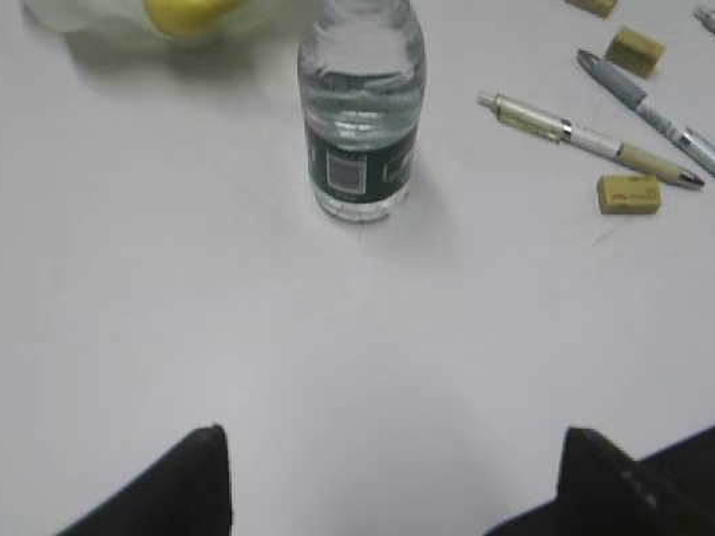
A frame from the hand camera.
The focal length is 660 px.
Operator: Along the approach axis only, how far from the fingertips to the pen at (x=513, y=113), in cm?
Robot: ~33.0 cm
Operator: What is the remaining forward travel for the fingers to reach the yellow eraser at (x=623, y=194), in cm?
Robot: ~28.6 cm
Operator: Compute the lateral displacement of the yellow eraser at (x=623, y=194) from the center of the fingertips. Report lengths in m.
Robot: 0.139 m to the right
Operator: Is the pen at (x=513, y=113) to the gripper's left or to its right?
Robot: Right
